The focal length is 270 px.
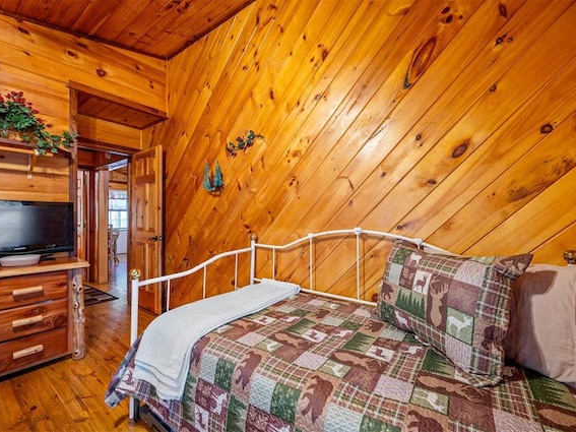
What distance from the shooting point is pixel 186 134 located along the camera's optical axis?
8.86ft

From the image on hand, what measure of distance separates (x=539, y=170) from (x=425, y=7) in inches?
39.6

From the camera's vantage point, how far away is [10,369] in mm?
1790

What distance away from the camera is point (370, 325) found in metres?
1.24

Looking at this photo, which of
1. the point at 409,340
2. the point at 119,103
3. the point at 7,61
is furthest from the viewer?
the point at 119,103

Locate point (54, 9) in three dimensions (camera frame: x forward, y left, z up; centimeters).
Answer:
(212, 173, 154)

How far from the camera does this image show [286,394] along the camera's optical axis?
0.83m

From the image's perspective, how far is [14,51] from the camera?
6.97 ft

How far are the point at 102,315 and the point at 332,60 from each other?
3216mm

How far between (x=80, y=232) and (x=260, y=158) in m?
3.48

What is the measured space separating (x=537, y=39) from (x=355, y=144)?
0.91 metres

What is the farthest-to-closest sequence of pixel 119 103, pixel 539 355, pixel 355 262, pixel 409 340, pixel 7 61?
pixel 119 103, pixel 7 61, pixel 355 262, pixel 409 340, pixel 539 355

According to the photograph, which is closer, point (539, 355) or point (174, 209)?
point (539, 355)

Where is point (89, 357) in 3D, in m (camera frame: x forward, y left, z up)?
(2.09, 1.46, -1.05)

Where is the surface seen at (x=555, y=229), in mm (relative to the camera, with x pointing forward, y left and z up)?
(1101, -1126, -56)

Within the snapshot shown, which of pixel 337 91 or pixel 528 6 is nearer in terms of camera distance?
pixel 528 6

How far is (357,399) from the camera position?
75 cm

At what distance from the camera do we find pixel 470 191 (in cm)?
129

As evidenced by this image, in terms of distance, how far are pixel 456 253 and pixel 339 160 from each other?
83 centimetres

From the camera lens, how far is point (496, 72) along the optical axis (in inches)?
48.3

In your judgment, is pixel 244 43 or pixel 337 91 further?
pixel 244 43

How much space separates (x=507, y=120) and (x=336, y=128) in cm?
87

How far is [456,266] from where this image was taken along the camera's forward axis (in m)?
0.99
